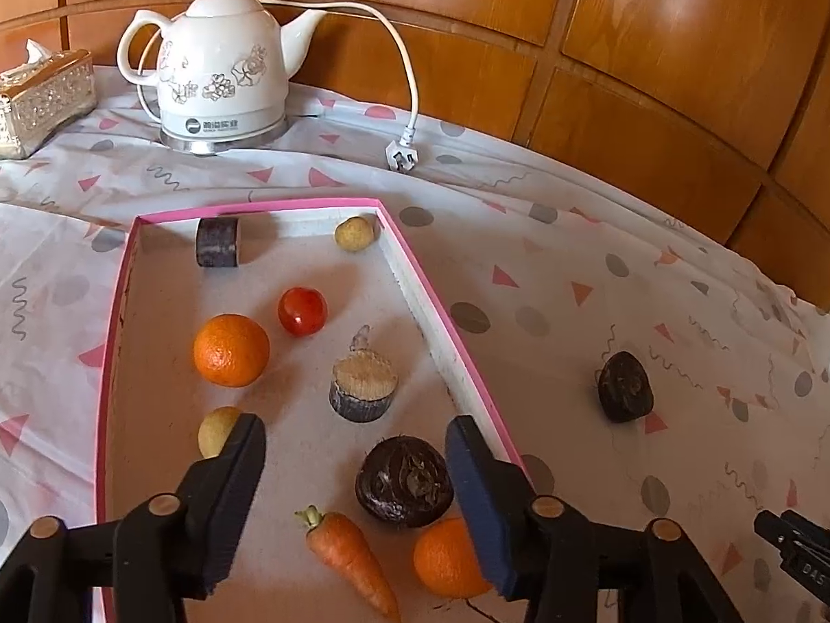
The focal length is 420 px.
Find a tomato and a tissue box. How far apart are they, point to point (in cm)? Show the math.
Tomato: at (303, 310), depth ≈ 23.9 cm
Tissue box: at (32, 113), depth ≈ 37.2 cm
Difference in the image plane ≈ 45.3 cm
Depth difference = 37.2 - 23.9 = 13.3 cm
Straight-line distance = √(difference in the image plane² + depth difference²) = √(45.3² + 13.3²) = 47.2 cm
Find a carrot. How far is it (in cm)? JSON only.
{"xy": [354, 566], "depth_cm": 15.2}
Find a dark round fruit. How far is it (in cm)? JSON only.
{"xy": [404, 484], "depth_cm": 17.3}
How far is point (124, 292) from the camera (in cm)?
23.1
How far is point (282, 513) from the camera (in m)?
0.178
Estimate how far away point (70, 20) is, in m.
0.470
